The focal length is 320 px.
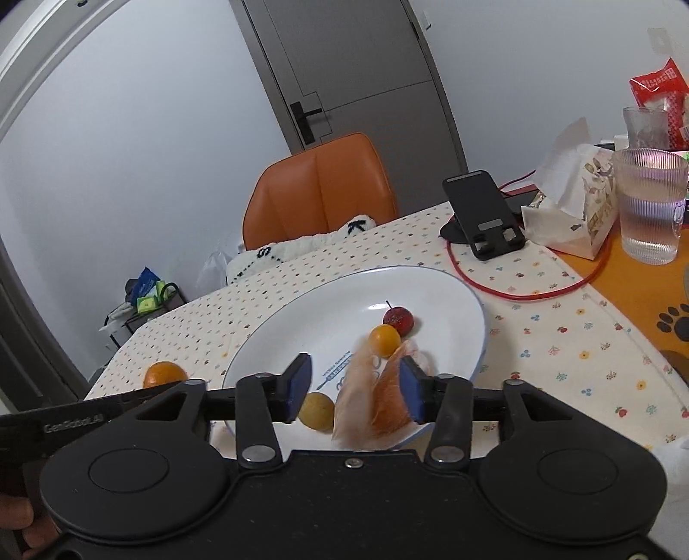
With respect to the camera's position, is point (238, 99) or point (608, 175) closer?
point (608, 175)

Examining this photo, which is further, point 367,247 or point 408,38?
point 408,38

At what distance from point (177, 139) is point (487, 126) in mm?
1596

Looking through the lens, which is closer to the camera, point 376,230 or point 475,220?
point 475,220

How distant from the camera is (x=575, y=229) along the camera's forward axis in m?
0.25

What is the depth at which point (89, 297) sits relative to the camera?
1802 mm

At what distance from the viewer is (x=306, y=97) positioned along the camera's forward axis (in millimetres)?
1441

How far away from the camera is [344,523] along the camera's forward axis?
0.04 meters

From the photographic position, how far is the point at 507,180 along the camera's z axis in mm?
1255

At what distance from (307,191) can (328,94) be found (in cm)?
94.0

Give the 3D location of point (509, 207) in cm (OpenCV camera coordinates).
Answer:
(19.8, -9.8, 37.1)

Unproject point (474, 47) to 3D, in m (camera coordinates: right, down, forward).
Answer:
(0.478, -0.947, 0.961)

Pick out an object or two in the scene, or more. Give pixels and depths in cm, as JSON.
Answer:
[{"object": "peeled citrus wedge", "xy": [379, 399], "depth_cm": 18.8}, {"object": "plate", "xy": [470, 308], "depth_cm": 21.6}]

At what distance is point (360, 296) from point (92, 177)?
2147 mm

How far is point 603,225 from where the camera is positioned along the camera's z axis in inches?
9.67

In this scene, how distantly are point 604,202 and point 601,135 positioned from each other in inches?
24.49

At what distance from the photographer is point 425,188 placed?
5.622 ft

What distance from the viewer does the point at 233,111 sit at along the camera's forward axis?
1.44m
